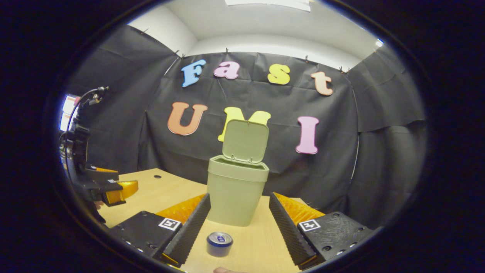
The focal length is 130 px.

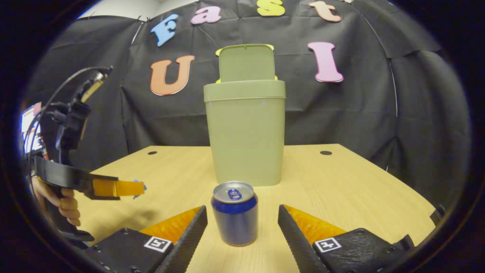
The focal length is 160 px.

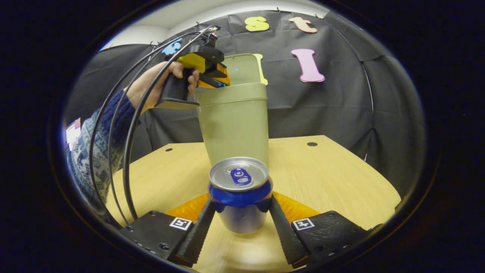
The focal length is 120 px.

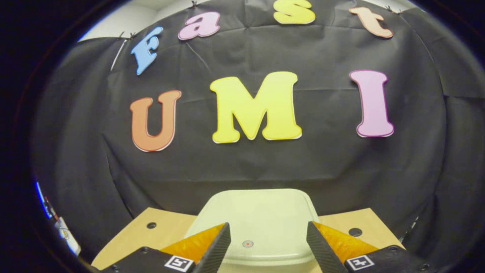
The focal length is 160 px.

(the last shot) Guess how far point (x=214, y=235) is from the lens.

4.4 inches

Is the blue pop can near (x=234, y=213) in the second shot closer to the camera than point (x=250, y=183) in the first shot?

yes

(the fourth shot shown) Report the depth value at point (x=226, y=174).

24.9 inches

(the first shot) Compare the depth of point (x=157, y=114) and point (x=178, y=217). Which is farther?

point (x=157, y=114)

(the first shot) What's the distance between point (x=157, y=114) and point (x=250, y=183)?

39.2 inches

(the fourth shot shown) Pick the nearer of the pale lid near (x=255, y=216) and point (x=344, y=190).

the pale lid near (x=255, y=216)

